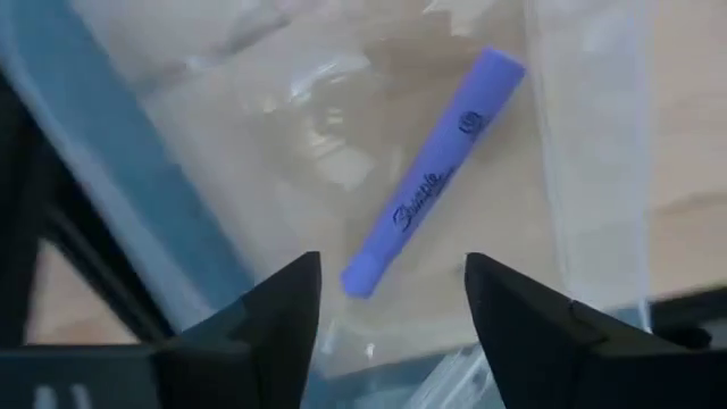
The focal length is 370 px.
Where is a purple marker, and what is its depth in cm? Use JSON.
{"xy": [489, 85], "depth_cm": 13.7}
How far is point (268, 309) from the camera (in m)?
0.07
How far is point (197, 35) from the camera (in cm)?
15.7
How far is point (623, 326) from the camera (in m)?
0.07
